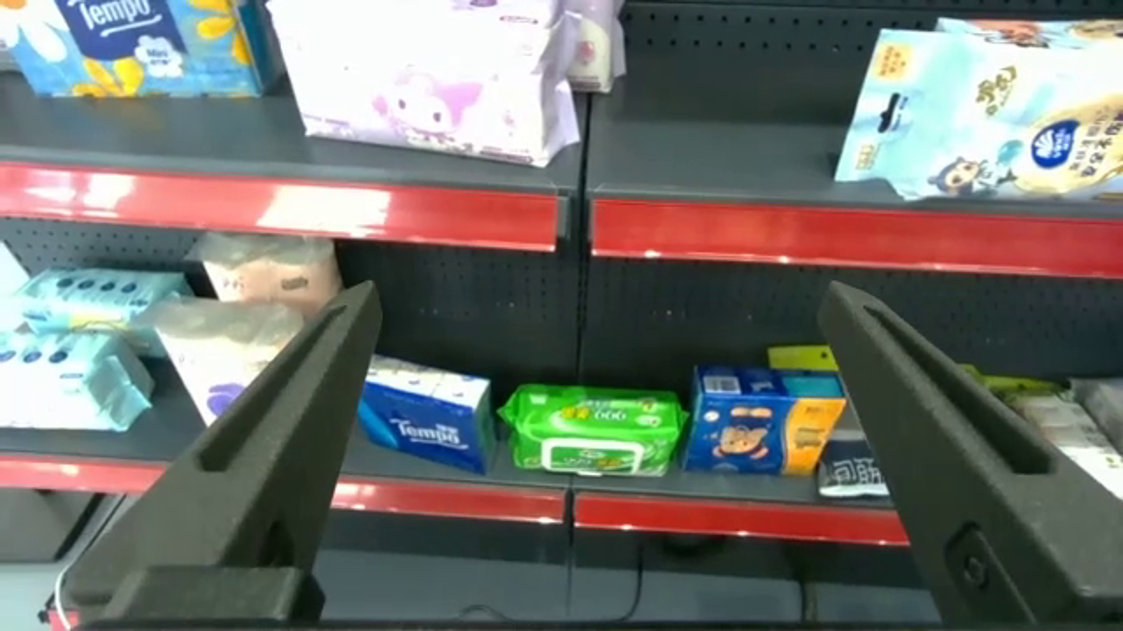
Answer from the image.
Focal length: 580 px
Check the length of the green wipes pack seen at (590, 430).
180 mm.
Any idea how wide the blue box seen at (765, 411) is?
Looks like 154 mm.
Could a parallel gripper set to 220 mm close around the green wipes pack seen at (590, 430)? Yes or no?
yes
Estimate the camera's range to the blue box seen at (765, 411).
That's 621 mm.
